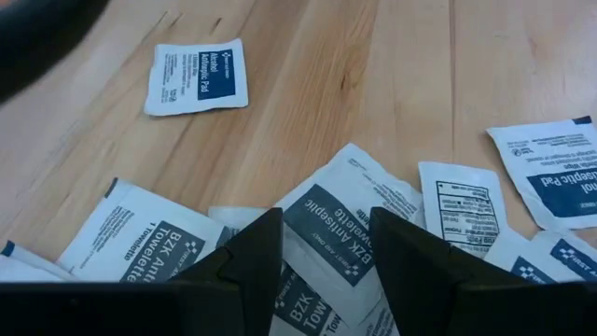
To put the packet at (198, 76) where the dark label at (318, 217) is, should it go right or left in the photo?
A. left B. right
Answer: B.
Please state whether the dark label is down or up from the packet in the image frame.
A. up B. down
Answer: B.
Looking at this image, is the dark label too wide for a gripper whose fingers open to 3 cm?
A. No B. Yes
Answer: A.
